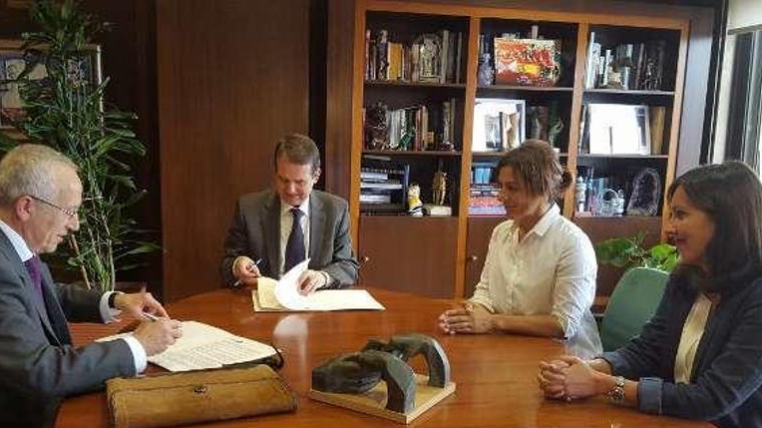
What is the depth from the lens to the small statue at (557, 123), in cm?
390.2
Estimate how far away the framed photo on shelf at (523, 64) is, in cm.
375.6
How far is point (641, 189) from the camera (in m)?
4.07
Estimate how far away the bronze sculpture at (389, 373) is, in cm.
135.1
